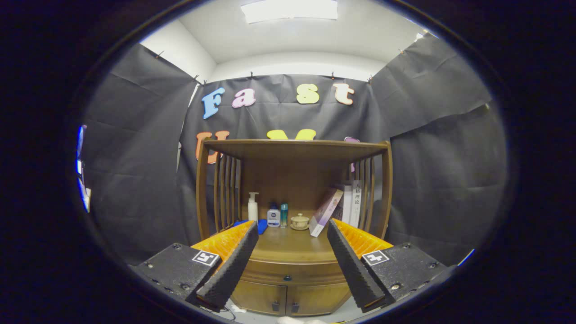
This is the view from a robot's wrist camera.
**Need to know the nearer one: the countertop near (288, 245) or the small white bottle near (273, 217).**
countertop

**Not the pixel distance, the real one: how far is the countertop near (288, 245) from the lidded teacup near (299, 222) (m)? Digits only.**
0.151

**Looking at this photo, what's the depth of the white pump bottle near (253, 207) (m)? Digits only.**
0.588

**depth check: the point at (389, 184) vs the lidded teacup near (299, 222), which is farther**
lidded teacup near (299, 222)

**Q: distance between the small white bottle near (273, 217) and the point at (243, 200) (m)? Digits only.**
0.179

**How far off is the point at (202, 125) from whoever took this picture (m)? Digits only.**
1.056

